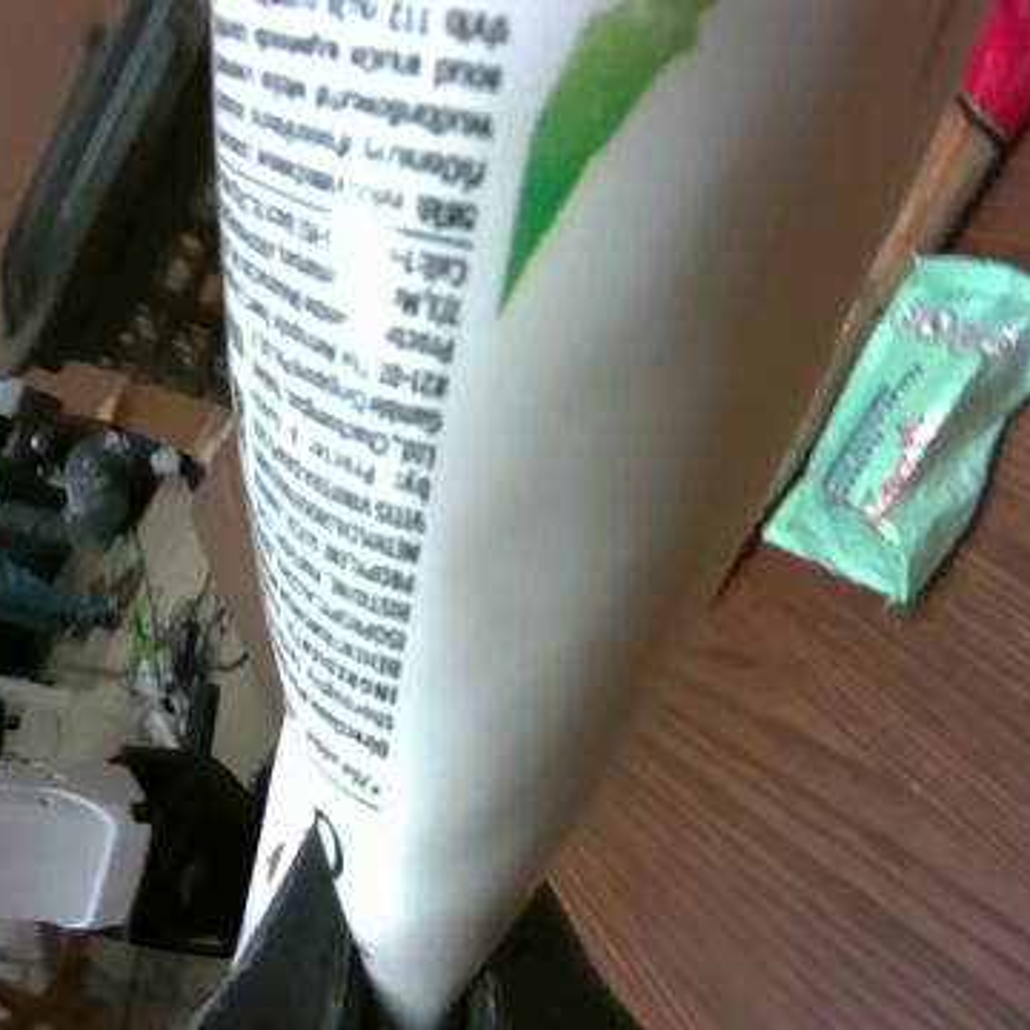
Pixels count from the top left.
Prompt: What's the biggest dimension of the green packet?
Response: 124 millimeters.

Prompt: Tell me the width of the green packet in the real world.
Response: 57 millimeters.

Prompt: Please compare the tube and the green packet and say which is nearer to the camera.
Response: The tube.

